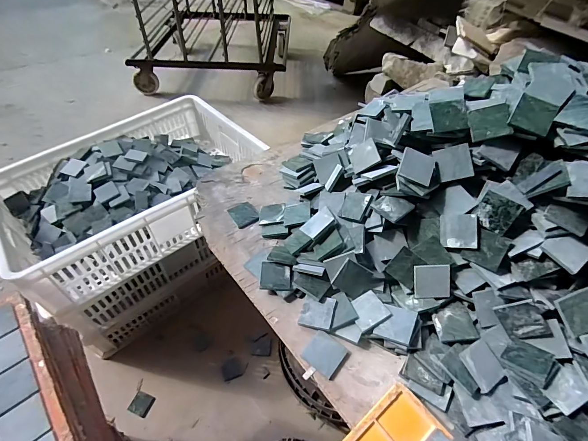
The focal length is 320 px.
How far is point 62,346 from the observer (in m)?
0.518

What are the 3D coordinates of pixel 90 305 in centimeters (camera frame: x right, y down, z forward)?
(-47.1, 19.6, 73.4)

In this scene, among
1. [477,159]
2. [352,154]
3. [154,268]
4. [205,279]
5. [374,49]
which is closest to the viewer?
[477,159]

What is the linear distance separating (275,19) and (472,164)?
1999mm

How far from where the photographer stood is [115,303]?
802 mm

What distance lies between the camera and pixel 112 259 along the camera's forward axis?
696mm

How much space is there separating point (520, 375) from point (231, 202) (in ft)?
1.730

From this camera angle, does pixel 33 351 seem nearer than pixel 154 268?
Yes

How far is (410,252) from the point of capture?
492 mm

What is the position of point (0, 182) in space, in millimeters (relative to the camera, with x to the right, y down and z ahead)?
(-707, -92, 760)

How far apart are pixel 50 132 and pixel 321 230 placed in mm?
1590

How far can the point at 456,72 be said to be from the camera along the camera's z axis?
45.57 inches

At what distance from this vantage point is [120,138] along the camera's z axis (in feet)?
2.911

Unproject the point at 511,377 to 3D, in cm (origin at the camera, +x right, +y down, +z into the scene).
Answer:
(28.0, 20.2, 41.9)

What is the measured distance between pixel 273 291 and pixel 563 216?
41.3 centimetres

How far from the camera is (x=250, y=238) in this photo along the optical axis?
0.594m

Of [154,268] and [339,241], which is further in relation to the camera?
[154,268]

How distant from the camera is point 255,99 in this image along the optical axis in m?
1.875

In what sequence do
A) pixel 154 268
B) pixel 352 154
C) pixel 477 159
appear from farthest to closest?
pixel 154 268
pixel 352 154
pixel 477 159

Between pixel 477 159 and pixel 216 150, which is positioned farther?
pixel 216 150

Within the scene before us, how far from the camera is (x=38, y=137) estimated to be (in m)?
1.444

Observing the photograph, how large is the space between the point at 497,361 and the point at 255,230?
16.45 inches

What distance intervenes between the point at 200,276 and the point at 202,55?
5.200ft
